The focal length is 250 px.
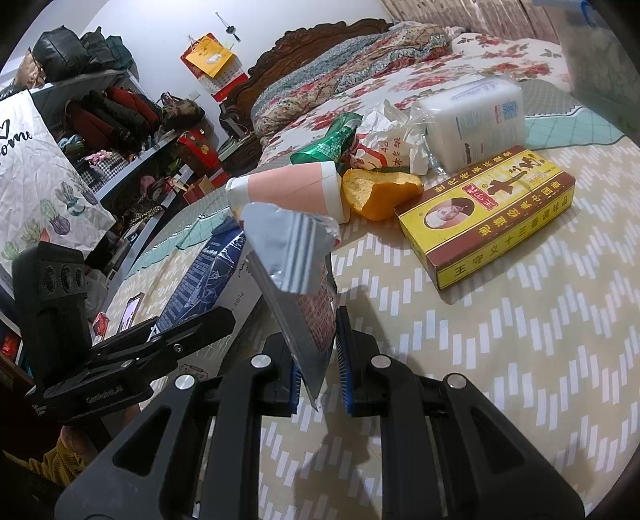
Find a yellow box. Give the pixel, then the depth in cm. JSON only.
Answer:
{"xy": [491, 216], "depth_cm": 10.6}

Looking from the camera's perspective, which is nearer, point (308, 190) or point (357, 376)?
point (357, 376)

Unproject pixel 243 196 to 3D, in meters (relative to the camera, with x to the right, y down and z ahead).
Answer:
(-0.059, -0.047, 0.180)

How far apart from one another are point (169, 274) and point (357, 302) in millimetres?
337

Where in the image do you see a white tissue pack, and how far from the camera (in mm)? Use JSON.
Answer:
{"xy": [476, 120], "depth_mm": 135}

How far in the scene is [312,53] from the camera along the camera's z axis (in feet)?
5.212

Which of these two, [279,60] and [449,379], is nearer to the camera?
[449,379]

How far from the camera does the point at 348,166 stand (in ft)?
0.711

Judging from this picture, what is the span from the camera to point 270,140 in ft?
3.774

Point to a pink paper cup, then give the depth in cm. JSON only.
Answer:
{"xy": [292, 192], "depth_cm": 17.6}

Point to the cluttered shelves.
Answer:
(100, 120)

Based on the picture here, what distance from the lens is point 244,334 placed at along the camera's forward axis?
17.9 centimetres

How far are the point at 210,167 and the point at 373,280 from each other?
2.047 meters

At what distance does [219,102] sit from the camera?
1.817 m

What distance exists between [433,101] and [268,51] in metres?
2.245

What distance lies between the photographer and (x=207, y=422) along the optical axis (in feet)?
0.202

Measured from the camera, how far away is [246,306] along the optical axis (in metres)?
0.165

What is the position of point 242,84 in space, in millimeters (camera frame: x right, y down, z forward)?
(-695, -1540, 1729)

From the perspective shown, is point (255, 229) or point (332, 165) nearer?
point (255, 229)

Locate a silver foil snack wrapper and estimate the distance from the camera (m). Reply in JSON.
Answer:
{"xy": [296, 280], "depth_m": 0.058}

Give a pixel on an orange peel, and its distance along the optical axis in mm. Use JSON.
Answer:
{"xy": [380, 192], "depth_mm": 145}

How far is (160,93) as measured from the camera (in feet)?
5.256

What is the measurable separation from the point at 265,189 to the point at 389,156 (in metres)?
0.106
